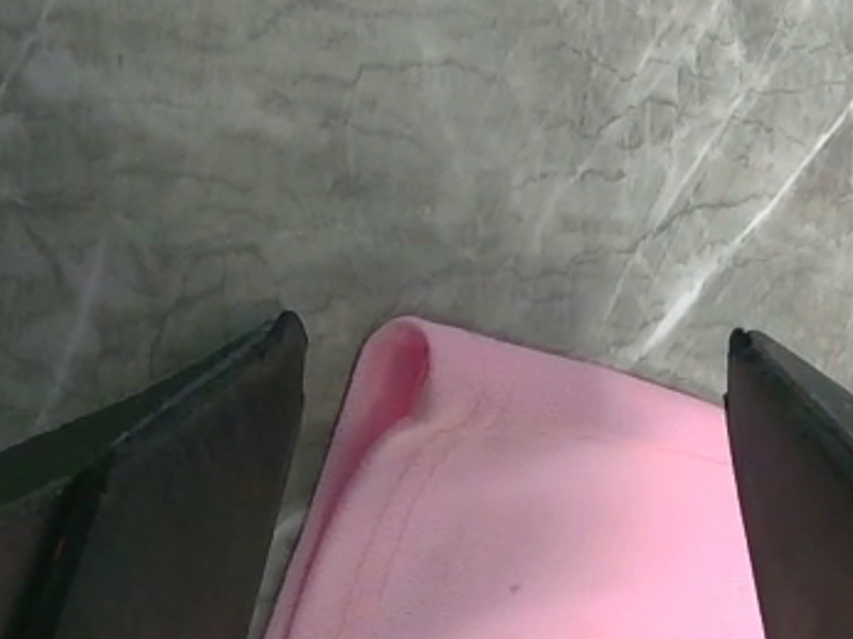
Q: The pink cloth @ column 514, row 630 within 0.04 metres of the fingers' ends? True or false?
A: False.
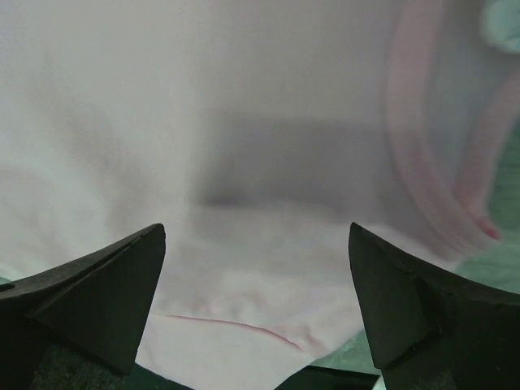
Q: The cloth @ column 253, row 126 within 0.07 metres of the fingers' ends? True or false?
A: True.
